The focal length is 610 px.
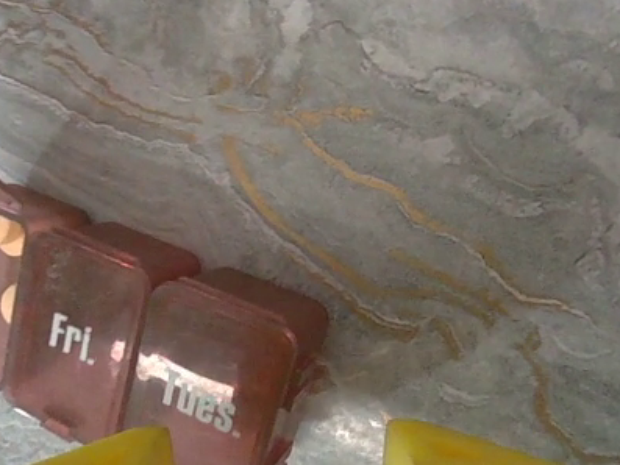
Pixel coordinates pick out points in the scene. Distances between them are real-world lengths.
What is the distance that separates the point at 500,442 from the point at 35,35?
0.13 meters

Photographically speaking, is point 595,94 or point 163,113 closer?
point 595,94

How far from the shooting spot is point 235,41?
0.12 meters

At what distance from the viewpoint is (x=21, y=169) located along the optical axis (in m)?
0.14

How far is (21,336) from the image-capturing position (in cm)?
12.1

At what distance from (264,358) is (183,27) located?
0.223 ft

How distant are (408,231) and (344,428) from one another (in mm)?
41

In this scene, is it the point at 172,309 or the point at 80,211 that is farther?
the point at 80,211

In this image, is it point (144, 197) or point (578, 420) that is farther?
point (144, 197)

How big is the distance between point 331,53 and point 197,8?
30 mm

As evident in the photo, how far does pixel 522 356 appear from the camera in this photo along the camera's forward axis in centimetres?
10.9

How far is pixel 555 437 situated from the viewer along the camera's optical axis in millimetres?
109

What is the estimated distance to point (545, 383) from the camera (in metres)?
0.11

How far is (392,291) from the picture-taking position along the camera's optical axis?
11.5 cm

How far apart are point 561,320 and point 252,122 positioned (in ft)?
0.22

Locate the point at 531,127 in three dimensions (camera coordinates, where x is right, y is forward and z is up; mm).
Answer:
(37, 104, 18)

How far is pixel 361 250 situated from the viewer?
0.379ft

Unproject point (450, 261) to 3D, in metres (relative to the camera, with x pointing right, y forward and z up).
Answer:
(0.025, 0.111, -0.005)

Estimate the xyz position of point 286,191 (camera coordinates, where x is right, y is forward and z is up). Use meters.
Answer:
(-0.005, 0.119, 0.008)

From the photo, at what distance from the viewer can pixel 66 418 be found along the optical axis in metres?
0.12

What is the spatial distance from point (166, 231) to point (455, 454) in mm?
75
